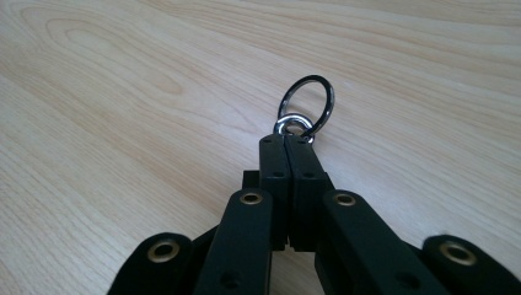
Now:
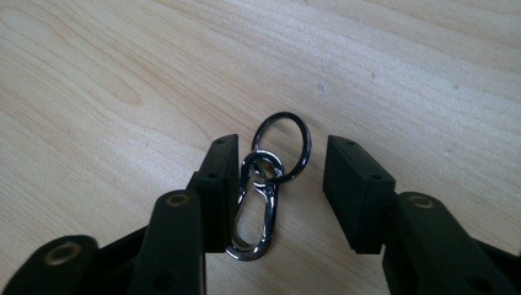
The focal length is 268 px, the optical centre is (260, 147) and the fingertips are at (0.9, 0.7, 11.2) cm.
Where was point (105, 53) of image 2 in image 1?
[155, 58]
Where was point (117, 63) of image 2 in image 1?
[165, 65]
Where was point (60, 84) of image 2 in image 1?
[107, 78]
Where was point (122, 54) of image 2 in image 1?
[171, 59]
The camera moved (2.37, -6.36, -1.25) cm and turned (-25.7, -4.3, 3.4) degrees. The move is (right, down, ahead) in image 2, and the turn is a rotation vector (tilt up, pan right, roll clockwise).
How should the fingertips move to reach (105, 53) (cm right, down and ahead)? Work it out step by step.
Match in image 1: (155, 58)
Lens distortion: small
Without the rotation = (155, 58) rotated by (25.7, 4.3, -3.4) degrees = (139, -97)
Parallax in y = -97 - 53 = -150 px
Pixels from centre = -97 - 147 = -244 px
Depth = (focal length * move down - pixels from centre * move ahead) / parallax = (268 * (-6.36) - (-244) * (-1.25)) / (-150) = (-1704.48 - 305) / (-150) = -2009.48 / (-150) = 13.4 cm
Right of the camera = (x - centre x) * depth / focal length = (105 - 260) * 13.4 / 268 = -7.8 cm
Down from the camera = (y - centre y) * depth / focal length = (53 - 147) * 13.4 / 268 = -4.7 cm
Offset = (right, down, depth) - fingertips = (-7.8, -4.7, 13.4) - (0.9, 0.7, 11.2) = (-8.7, -5.4, 2.2) cm
Between the fingers? no
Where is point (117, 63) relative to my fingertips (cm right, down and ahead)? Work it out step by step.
Match in image 1: (165, 65)
Lens distortion: small
Without the rotation = (165, 65) rotated by (25.7, 4.3, -3.4) degrees = (154, -87)
Parallax in y = -87 - 63 = -150 px
Pixels from centre = -87 - 147 = -234 px
Depth = (focal length * move down - pixels from centre * move ahead) / parallax = (268 * (-6.36) - (-234) * (-1.25)) / (-150) = (-1704.48 - 292.5) / (-150) = -1996.98 / (-150) = 13.3 cm
Right of the camera = (x - centre x) * depth / focal length = (117 - 260) * 13.3 / 268 = -7.1 cm
Down from the camera = (y - centre y) * depth / focal length = (63 - 147) * 13.3 / 268 = -4.2 cm
Offset = (right, down, depth) - fingertips = (-7.1, -4.2, 13.3) - (0.9, 0.7, 11.2) = (-8.0, -4.9, 2.1) cm
Between the fingers? no
